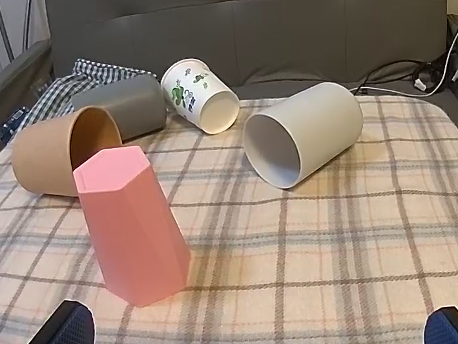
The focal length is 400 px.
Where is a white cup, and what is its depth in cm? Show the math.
Location: (194, 90)
Edges: (181, 115), (218, 78)
Size in pixels = sqrt((218 - 181)^2 + (115 - 78)^2) = 52 px
True size ≈ 5.8 cm
Depth = focal length * true size / size in pixels = 400 * 5.8 / 52 = 44.6 cm
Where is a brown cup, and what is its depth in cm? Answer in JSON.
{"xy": [51, 149], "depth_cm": 31.7}
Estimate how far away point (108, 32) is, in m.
1.01
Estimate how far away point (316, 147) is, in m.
0.33
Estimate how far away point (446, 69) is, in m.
0.94
